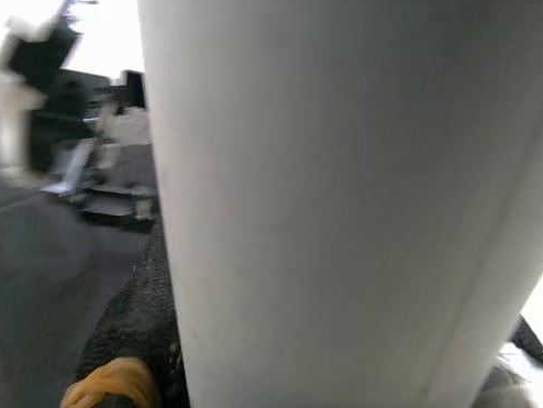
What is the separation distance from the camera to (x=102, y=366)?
0.062 meters

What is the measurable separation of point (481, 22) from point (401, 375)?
1.74 inches

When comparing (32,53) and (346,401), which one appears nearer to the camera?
(346,401)

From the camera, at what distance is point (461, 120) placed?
0.042m

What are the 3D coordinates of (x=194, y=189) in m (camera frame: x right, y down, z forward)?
(-0.009, -0.002, 0.052)

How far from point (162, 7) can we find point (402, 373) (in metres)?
0.053

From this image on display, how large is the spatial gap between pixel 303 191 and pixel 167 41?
0.069 ft

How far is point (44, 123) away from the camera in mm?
197

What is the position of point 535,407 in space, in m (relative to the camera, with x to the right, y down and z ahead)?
(0.039, 0.030, 0.069)

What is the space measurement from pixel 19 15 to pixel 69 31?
0.76 inches

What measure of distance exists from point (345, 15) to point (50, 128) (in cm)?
19.6

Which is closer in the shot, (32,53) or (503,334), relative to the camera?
(503,334)

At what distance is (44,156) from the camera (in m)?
0.205

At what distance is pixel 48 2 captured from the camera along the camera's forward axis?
156mm

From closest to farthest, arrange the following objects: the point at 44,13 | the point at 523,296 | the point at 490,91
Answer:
the point at 490,91
the point at 523,296
the point at 44,13

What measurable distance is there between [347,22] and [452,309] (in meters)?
0.037

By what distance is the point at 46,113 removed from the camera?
0.196 meters

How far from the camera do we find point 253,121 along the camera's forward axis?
44 mm

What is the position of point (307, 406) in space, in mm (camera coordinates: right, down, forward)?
(5, 28, 63)

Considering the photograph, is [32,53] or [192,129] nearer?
[192,129]

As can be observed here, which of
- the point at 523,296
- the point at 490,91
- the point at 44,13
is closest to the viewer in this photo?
the point at 490,91

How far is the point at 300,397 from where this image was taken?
0.203 feet

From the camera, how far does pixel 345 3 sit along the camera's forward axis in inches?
1.46
